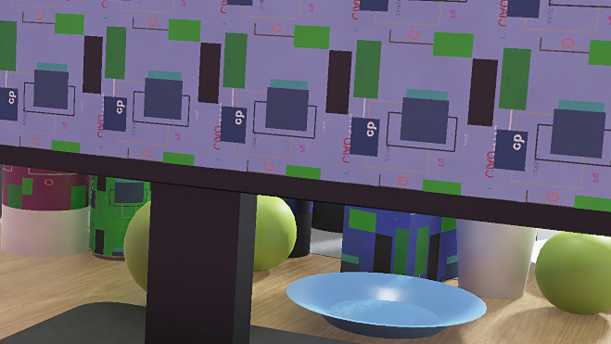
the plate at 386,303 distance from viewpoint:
27.1 inches.
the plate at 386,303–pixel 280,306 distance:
3.1 inches.
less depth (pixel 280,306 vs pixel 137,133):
Pixel 137,133.
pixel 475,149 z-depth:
17.6 inches.
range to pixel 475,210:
17.8 inches.
